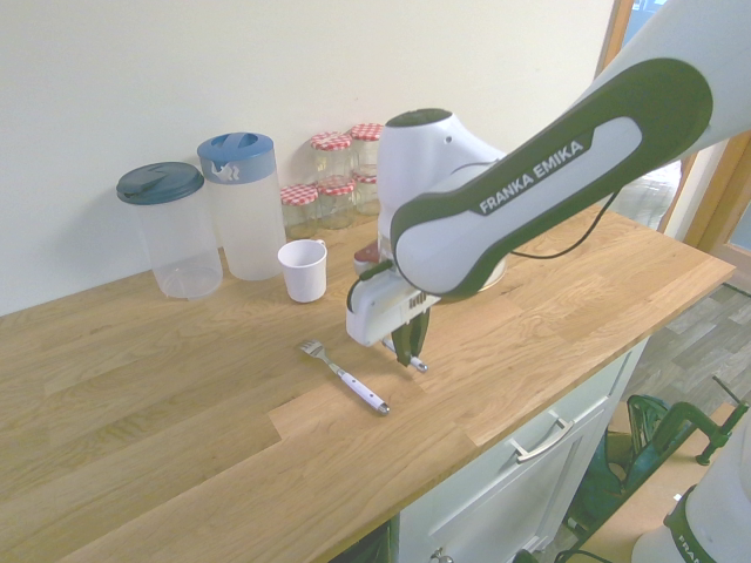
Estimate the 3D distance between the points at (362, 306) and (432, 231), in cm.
17.4
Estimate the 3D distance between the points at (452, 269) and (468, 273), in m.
0.014
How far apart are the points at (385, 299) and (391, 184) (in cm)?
13.4
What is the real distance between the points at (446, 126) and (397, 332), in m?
0.284
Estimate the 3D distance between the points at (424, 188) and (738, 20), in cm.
26.5
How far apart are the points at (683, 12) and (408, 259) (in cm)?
24.4
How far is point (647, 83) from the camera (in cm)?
27.3
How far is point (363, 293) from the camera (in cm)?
52.4
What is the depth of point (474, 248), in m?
0.365
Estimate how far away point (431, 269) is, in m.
0.387
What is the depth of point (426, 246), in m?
0.381
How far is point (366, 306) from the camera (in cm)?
52.0
